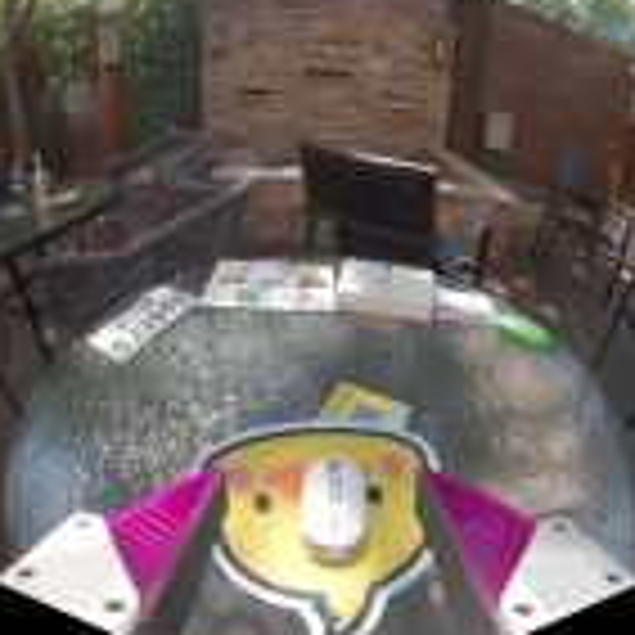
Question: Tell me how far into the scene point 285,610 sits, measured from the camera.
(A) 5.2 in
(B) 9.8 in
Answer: B

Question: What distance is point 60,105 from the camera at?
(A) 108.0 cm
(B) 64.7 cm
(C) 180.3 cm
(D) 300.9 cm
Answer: D

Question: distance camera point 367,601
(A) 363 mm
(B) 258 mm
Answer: B

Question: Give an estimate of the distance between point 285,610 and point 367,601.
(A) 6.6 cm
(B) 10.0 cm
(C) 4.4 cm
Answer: A

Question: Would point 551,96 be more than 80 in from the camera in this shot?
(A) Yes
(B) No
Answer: A

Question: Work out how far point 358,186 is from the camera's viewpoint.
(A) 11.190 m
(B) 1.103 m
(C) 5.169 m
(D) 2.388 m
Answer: B

